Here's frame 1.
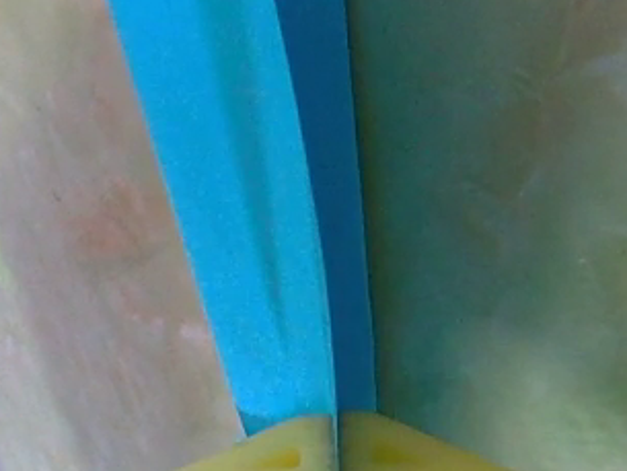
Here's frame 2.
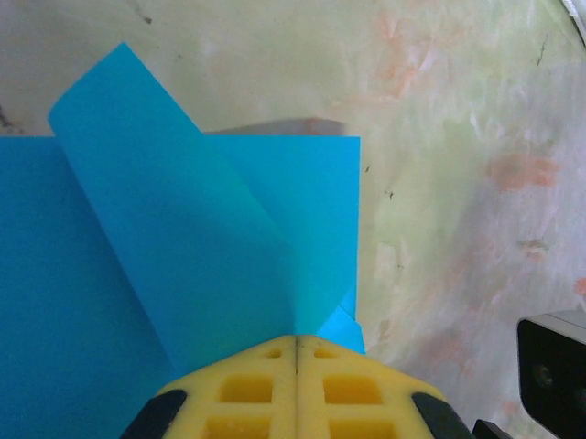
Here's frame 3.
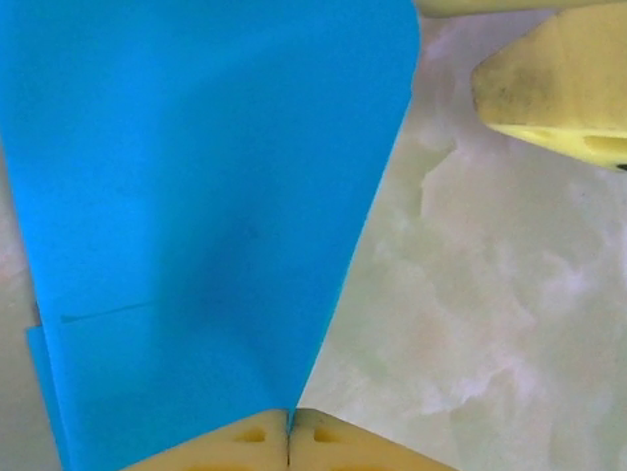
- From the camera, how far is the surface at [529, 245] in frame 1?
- 9.9 cm.
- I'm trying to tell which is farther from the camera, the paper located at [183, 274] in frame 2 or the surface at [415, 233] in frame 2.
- The surface at [415, 233] in frame 2.
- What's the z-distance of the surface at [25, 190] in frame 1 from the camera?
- 26.8 cm.
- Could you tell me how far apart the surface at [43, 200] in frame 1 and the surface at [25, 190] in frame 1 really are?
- 1.7 cm.
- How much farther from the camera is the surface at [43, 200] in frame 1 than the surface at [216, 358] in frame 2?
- 17.6 cm.
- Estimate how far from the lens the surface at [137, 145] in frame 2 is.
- 6.3 cm.
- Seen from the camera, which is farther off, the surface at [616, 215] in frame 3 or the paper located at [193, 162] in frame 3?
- The surface at [616, 215] in frame 3.
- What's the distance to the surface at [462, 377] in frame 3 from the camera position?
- 13.2 cm.
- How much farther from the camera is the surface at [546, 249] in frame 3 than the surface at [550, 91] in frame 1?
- 6.9 cm.
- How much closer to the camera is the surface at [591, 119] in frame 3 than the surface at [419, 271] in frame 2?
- 3.7 cm.
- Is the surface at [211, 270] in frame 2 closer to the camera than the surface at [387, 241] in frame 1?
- Yep.
